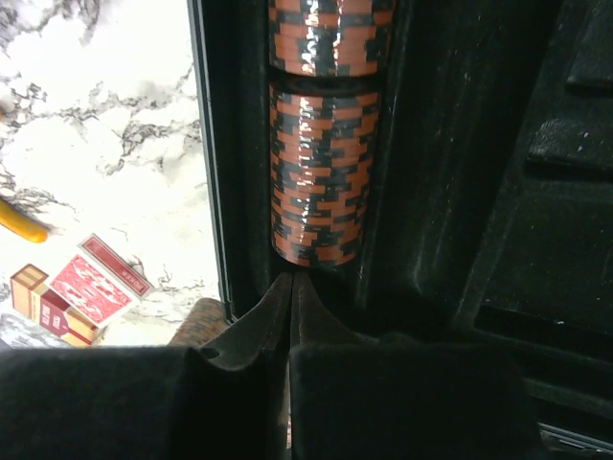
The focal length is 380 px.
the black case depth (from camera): 6 in.
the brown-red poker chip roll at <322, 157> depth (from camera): 5 in.
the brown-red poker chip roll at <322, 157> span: 3 in.
